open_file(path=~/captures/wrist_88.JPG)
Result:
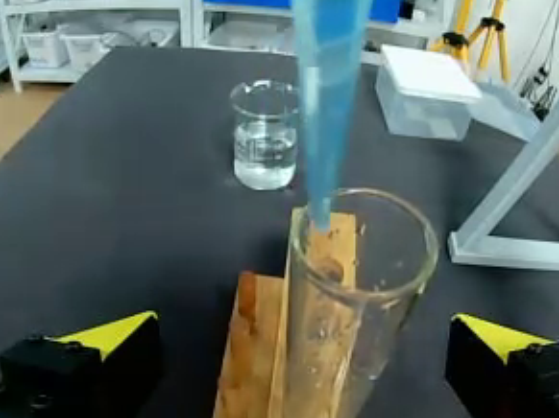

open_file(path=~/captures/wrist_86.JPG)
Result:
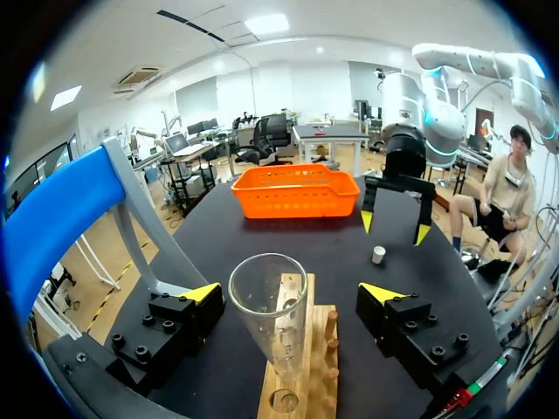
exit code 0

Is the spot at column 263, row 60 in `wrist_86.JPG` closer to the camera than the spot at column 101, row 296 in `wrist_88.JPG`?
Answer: nope
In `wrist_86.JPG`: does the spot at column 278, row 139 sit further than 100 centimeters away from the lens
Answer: yep
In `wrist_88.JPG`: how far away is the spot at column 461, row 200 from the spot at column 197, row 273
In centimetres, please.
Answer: around 26.2 centimeters
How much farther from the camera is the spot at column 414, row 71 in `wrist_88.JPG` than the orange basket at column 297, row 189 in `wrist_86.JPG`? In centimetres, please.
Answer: 5.8 centimeters
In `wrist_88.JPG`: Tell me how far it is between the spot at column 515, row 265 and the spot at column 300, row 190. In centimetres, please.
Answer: around 21.0 centimeters
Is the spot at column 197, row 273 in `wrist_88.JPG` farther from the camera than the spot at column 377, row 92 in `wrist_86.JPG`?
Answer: nope
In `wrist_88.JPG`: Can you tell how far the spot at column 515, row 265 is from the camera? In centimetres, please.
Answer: around 31.1 centimeters
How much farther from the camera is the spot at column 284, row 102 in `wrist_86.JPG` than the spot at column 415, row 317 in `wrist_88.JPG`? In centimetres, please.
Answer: 396.5 centimeters
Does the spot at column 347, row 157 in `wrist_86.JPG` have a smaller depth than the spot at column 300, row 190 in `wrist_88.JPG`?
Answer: nope
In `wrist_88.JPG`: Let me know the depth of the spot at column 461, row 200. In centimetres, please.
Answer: around 37.7 centimeters
